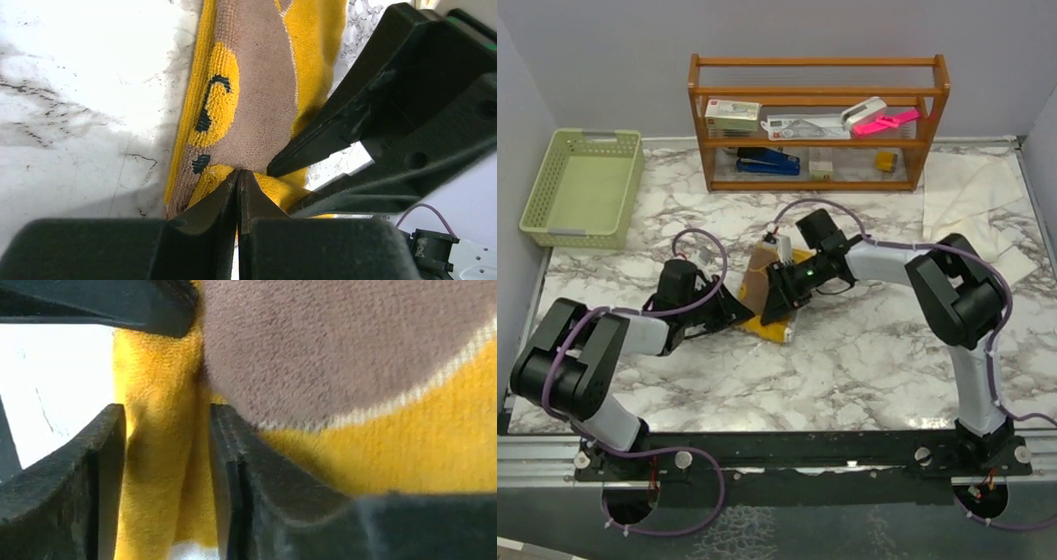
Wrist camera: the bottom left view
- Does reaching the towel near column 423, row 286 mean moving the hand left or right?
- Right.
